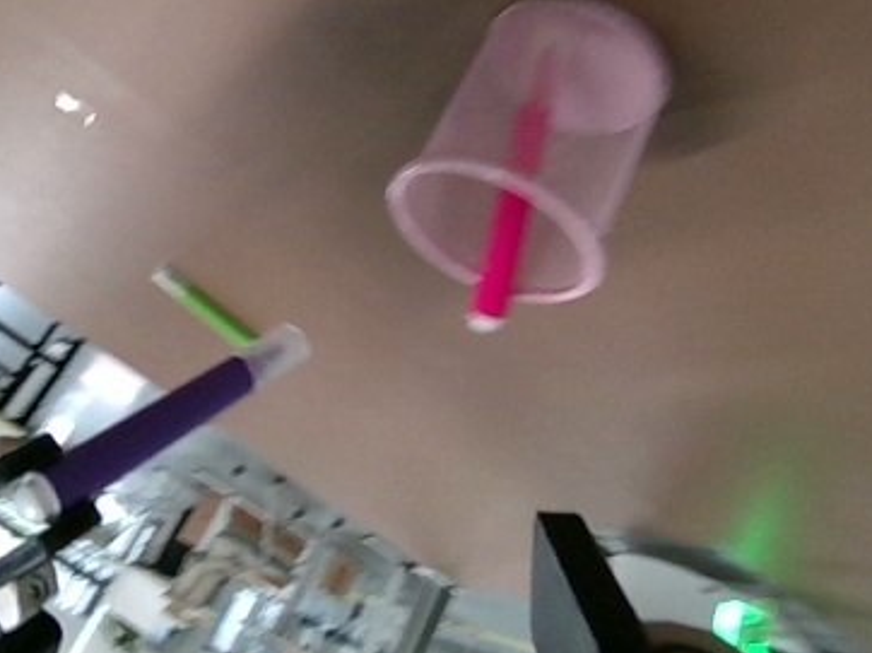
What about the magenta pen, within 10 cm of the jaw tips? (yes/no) No.
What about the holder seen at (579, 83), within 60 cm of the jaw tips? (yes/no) Yes.
